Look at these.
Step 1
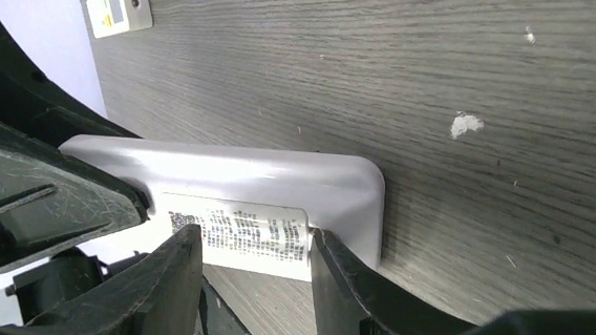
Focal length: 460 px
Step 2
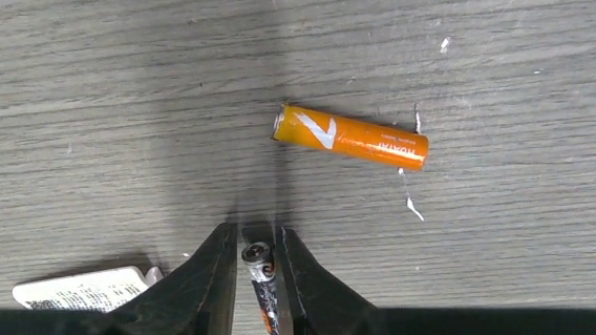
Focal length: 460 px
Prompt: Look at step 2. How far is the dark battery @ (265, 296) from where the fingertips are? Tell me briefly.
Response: My estimate: 0.021 m.

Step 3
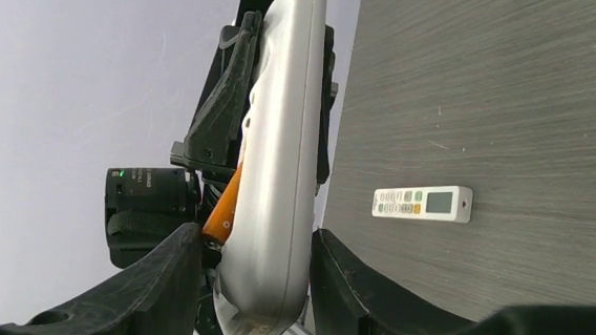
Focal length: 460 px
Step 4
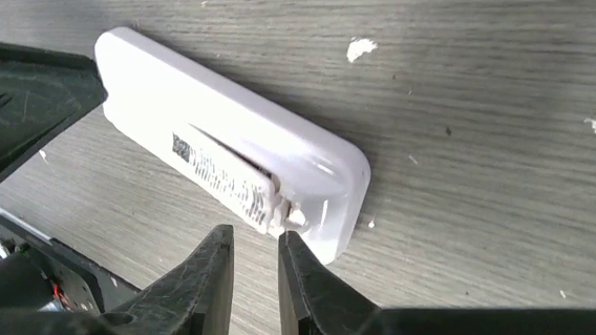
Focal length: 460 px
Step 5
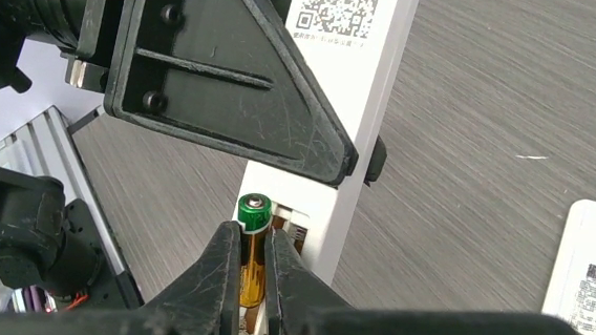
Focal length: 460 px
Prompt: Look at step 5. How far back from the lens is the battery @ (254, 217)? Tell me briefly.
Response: 0.134 m or so.

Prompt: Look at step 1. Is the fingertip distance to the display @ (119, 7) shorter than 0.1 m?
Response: No.

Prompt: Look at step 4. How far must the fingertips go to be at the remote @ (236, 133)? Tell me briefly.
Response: Looks like 0.036 m.

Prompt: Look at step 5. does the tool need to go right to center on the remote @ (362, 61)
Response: Yes.

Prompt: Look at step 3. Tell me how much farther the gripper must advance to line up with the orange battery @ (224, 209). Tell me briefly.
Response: 0.006 m more.

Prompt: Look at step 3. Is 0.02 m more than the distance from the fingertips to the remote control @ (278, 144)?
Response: No.

